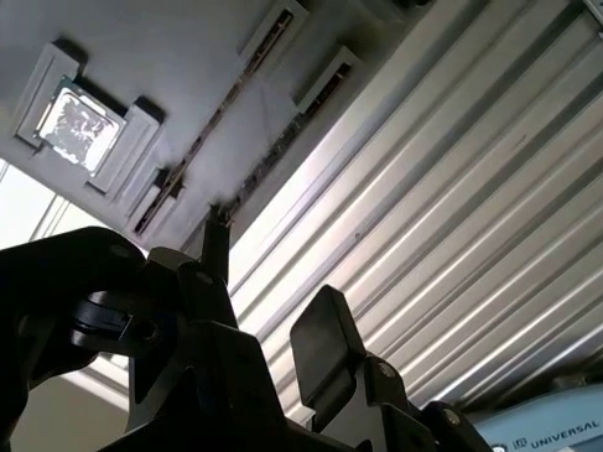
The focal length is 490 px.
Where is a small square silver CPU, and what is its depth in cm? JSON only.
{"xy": [77, 126], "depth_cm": 25.5}
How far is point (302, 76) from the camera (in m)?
0.251
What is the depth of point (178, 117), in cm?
26.2
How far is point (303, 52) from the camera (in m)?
0.246
